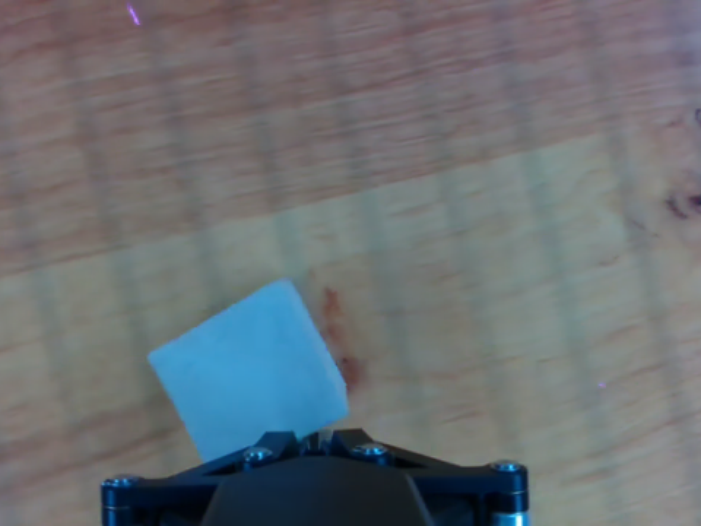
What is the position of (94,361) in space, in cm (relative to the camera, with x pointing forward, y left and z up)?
(30.7, 12.1, -4.7)

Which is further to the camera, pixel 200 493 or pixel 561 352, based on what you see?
pixel 561 352

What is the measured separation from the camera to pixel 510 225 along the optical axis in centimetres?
31.4

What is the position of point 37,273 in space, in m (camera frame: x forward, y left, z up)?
(0.306, 0.148, -0.005)

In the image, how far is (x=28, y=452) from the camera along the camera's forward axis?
306 mm

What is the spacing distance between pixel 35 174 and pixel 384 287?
0.173m

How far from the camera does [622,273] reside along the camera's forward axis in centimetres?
31.6

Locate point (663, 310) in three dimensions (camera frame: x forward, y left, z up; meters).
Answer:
(0.316, -0.146, -0.022)

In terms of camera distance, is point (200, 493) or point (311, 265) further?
point (311, 265)

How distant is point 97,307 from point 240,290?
0.224 ft

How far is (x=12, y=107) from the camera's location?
1.004 feet

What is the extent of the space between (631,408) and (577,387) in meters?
0.027

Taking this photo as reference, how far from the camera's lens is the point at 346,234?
31.1 centimetres

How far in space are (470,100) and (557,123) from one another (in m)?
0.042

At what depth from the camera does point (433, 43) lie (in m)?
0.313

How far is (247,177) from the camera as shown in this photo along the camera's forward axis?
1.017 feet

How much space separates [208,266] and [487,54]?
0.164 meters

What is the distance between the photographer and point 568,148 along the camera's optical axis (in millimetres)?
315

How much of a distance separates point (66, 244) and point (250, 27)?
134mm

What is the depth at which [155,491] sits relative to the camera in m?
0.120
